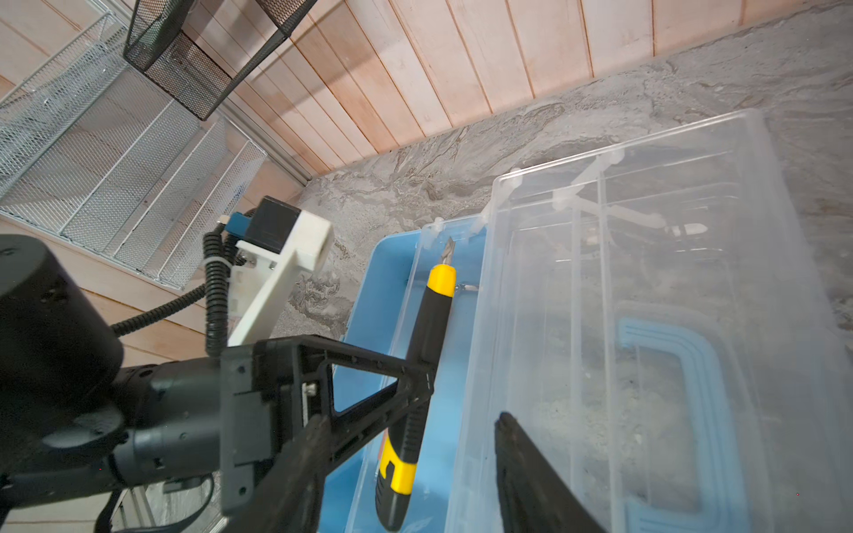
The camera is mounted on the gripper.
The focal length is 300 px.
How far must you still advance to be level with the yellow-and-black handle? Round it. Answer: Along the gripper's pointing direction, the yellow-and-black handle lies ahead of the fingertips by 5 cm.
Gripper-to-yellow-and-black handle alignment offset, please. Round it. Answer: For a straight-on approach to the yellow-and-black handle, shift the end effector 0 cm to the right and 7 cm down.
